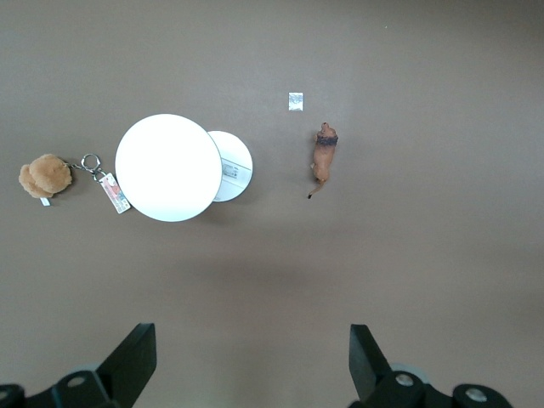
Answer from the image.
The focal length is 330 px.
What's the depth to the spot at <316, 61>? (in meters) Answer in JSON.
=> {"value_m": 0.556}
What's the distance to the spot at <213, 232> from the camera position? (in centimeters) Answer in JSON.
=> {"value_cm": 60.0}
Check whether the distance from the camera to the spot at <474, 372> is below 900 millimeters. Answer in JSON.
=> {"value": true}
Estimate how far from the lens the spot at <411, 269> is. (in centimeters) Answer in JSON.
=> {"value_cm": 62.0}
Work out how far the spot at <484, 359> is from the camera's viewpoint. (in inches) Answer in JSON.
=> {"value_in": 25.8}
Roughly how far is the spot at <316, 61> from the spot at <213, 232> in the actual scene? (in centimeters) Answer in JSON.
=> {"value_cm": 34.7}
